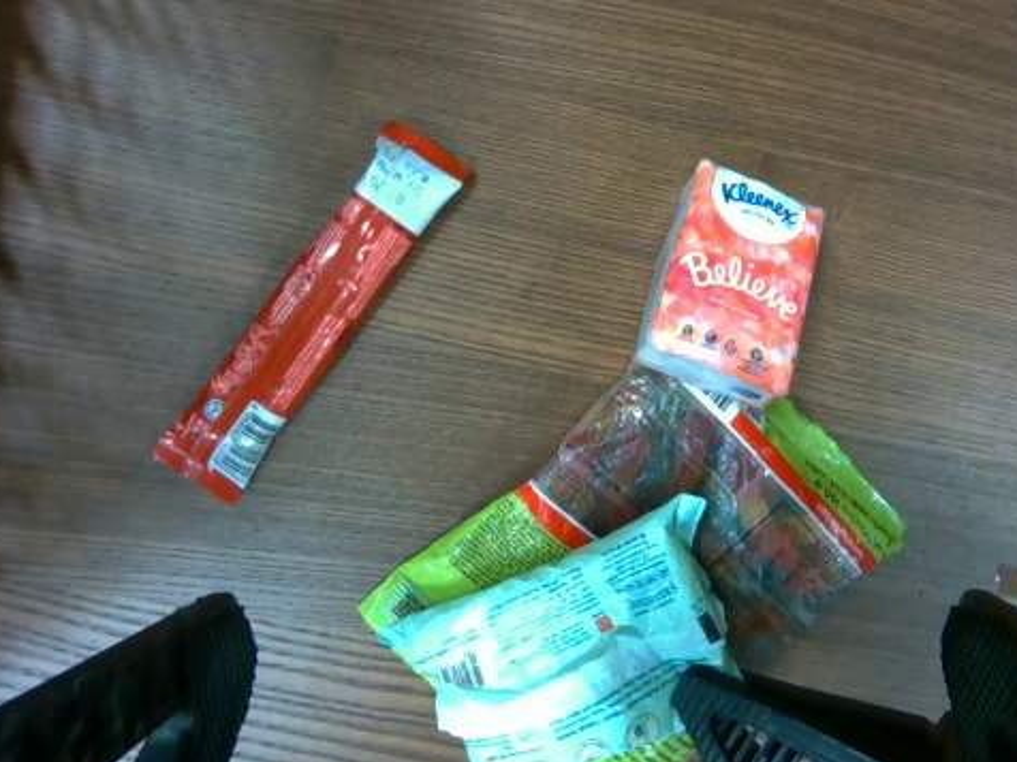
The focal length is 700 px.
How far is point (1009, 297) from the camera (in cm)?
29.0
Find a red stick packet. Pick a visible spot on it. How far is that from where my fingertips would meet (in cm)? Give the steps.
Where the fingertips would meet: pixel (596, 631), depth ≈ 9.5 cm
Red stick packet: pixel (212, 445), depth ≈ 25.1 cm
Forward = object depth - fingertip depth = 25.1 - 9.5 = 15.6 cm
Right of the fingertips ≈ -14.1 cm
Down from the fingertips ≈ -1.2 cm
Total distance = sqrt(forward^2 + right^2 + down^2) = sqrt(15.6^2 + (-14.1)^2 + (-1.2)^2) = 21.1 cm
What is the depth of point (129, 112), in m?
0.242
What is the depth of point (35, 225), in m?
0.242
